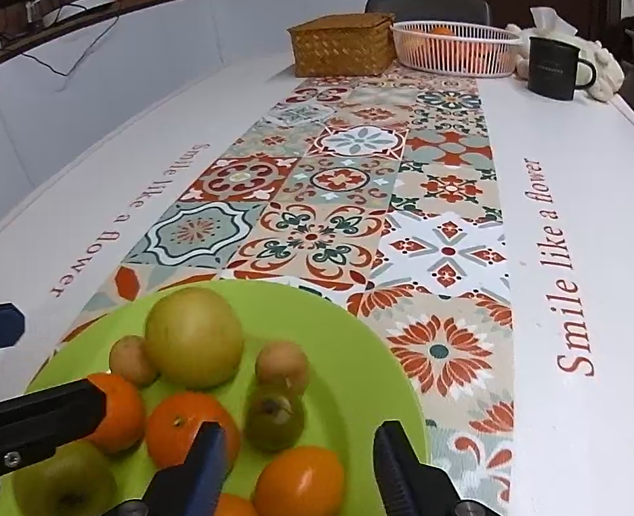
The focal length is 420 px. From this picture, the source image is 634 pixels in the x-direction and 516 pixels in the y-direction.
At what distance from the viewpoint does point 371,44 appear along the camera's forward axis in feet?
2.121

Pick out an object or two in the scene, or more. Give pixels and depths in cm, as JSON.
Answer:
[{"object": "big yellow pear", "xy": [194, 336], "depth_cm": 18.7}, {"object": "green apple", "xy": [66, 487], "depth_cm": 12.2}, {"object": "small green tomato", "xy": [274, 416], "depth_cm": 16.0}, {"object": "green plate", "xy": [362, 354], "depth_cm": 19.2}]

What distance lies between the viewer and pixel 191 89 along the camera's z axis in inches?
30.45

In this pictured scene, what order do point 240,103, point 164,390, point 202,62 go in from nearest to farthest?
1. point 164,390
2. point 240,103
3. point 202,62

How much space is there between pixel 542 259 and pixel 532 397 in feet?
0.386

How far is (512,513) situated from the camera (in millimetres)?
139

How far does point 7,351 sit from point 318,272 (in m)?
0.244

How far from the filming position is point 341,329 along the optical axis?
8.13 inches

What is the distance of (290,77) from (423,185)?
0.482m

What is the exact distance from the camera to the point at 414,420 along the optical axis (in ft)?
0.526

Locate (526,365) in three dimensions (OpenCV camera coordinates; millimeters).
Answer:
(113, 54, 199)

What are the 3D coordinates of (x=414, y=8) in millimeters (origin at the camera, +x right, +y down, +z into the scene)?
(274, -712, 1007)

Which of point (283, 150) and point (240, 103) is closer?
point (283, 150)

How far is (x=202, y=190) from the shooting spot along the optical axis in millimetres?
392

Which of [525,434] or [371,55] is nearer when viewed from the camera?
[525,434]

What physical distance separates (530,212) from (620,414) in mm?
188

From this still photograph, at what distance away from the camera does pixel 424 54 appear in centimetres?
65.9

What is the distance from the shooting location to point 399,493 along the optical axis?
3.36 inches
